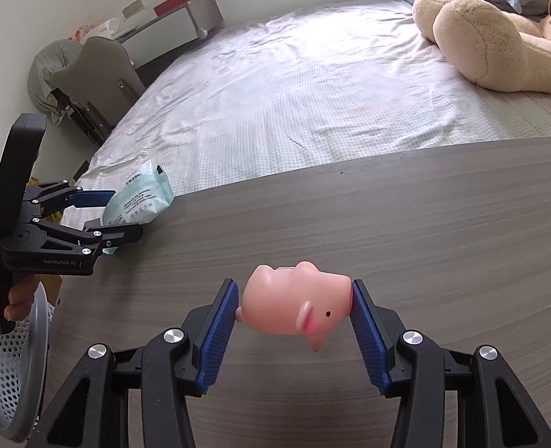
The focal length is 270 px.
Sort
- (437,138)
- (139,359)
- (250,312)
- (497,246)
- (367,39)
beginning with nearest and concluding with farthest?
(139,359), (250,312), (497,246), (437,138), (367,39)

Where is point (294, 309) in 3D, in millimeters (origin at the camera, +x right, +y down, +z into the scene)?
(7, 33, 99)

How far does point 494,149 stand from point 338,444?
0.806 feet

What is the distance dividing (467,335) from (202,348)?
0.132 meters

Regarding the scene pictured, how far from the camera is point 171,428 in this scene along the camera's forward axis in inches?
1.69

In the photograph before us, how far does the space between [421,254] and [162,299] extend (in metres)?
0.186

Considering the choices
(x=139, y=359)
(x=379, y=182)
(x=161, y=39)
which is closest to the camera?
(x=139, y=359)

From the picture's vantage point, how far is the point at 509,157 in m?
0.156

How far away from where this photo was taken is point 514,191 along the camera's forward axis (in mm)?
141

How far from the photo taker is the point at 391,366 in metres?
0.066

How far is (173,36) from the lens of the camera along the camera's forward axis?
1004 mm

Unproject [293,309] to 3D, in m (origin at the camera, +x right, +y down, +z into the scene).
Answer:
(0.007, 0.033, 0.099)

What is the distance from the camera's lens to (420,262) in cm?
14.3

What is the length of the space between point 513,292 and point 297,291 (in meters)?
0.132

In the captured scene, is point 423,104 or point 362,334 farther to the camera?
point 423,104

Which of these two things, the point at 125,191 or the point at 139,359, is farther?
the point at 125,191

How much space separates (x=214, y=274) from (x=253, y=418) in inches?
4.02

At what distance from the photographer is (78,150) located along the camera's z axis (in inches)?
52.71

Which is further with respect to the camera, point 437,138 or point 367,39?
point 367,39

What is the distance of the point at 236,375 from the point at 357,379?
70 millimetres

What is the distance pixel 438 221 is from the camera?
6.04 inches

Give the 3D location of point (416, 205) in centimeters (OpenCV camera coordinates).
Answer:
(9.6, -1.2, 16.6)

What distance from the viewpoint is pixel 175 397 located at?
53 mm
